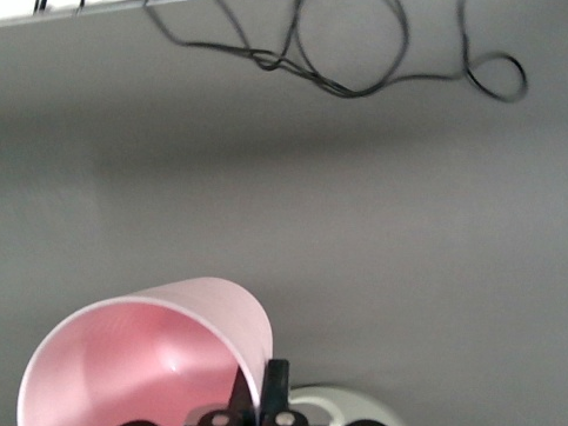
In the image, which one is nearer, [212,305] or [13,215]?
[212,305]

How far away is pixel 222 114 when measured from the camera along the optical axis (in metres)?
0.537

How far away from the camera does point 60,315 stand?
546 mm

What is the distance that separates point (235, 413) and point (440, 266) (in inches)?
18.41

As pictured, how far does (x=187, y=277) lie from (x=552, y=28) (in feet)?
1.692

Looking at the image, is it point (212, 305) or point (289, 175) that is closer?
point (212, 305)

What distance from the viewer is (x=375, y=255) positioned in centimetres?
54.2

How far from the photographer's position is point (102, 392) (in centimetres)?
19.0

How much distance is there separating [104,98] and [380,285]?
394mm

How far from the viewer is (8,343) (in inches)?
21.55

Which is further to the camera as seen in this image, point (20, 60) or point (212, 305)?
point (20, 60)

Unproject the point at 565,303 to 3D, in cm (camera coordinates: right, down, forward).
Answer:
(34.1, 10.9, 54.4)

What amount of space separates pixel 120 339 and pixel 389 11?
47.9 centimetres

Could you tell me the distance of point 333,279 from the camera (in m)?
0.543

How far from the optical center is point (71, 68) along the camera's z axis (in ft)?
1.752

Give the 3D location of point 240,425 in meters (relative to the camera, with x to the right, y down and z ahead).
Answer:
(-0.011, 0.055, 0.115)

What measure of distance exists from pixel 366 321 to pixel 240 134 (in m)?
0.269

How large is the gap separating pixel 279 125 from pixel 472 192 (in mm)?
241

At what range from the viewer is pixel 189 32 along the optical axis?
53.3 cm

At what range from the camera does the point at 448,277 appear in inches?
21.37

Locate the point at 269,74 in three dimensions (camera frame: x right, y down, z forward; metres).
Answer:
(-0.016, -0.160, 0.535)
